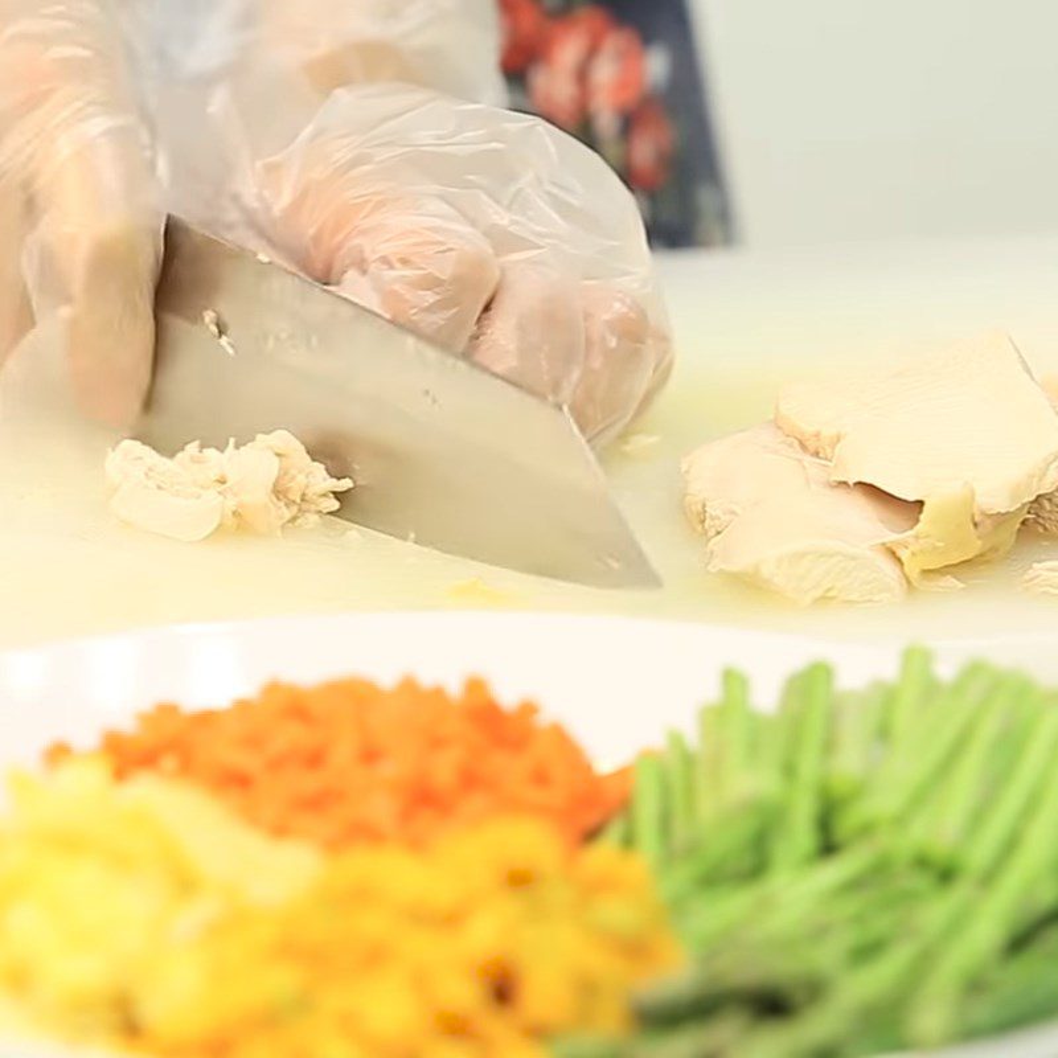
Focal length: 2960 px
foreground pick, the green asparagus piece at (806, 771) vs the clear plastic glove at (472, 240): The green asparagus piece
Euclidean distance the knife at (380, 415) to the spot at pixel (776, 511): 4.4 inches
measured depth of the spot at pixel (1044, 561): 31.5 inches
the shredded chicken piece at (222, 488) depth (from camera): 31.8 inches
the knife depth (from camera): 31.6 inches
